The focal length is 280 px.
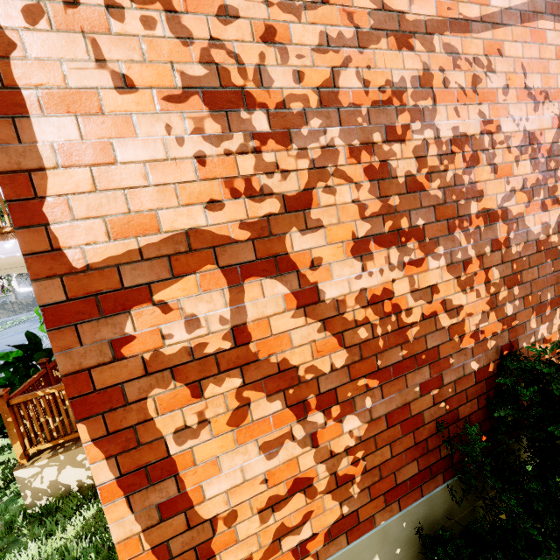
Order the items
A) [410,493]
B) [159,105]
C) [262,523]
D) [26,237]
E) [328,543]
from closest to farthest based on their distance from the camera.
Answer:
[26,237] < [159,105] < [262,523] < [328,543] < [410,493]

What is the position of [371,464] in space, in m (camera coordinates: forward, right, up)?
(2.15, 0.70, -1.41)

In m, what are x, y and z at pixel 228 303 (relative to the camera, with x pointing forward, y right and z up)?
(1.69, -0.31, -0.14)

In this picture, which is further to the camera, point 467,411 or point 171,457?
point 467,411

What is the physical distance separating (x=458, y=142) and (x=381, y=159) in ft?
2.64

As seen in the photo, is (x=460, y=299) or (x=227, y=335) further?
(x=460, y=299)

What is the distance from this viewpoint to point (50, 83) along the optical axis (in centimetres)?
133

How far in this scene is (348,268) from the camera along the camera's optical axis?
1971mm

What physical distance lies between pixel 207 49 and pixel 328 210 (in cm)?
114

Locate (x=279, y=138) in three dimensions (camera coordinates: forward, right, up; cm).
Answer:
(174, 0, 88)

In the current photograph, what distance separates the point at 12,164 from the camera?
4.25 ft

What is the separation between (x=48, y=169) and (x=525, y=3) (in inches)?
154

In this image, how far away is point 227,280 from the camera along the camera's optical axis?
5.50ft

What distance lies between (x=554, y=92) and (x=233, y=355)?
12.4ft

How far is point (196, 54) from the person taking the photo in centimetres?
154

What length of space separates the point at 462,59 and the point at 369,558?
13.1ft

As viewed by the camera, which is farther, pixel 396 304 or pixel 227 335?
pixel 396 304

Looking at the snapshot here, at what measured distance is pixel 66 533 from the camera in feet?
11.3

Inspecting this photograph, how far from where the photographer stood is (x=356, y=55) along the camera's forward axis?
1.89 metres

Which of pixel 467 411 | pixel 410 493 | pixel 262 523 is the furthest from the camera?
pixel 467 411

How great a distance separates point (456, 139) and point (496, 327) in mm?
1696

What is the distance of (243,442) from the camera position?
5.82 ft

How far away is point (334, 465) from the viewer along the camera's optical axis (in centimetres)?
203
